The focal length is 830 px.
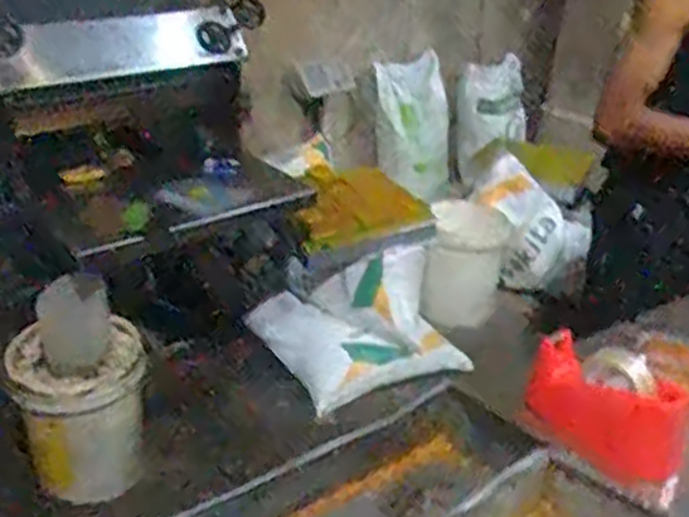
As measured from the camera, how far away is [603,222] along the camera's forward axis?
67.77 inches

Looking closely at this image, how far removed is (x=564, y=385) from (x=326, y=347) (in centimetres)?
166.1

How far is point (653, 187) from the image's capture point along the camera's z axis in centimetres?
168.1

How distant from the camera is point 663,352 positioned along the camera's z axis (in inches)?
42.96

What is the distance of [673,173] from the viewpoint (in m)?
1.658

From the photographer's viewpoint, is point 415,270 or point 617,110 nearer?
point 617,110

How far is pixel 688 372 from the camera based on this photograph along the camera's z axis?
1.071 meters

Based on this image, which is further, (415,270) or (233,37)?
(415,270)

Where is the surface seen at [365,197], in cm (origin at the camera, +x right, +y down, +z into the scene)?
(6.5, -18.5, 252.8)

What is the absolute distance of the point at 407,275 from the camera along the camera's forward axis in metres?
2.602

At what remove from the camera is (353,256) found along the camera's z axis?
2565 millimetres

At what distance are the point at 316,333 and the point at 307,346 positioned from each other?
5.8 centimetres

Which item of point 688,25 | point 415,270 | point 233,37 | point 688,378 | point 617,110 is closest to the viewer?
point 688,378

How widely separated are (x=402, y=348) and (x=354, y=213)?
18.55 inches

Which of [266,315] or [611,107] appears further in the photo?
[266,315]

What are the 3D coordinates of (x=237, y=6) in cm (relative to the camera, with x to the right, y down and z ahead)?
(-29.7, -69.7, 230.5)

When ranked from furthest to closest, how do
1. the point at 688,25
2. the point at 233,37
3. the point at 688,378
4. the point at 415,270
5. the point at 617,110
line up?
1. the point at 415,270
2. the point at 233,37
3. the point at 617,110
4. the point at 688,25
5. the point at 688,378

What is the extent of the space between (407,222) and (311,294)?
15.87 inches

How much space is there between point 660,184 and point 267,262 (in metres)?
1.301

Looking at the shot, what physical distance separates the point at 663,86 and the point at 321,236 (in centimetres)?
121.4

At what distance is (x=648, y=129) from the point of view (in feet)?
5.404

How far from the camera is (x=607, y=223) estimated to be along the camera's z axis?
5.640 ft

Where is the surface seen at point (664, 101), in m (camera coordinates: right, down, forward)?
(0.617, -0.303, 1.618)
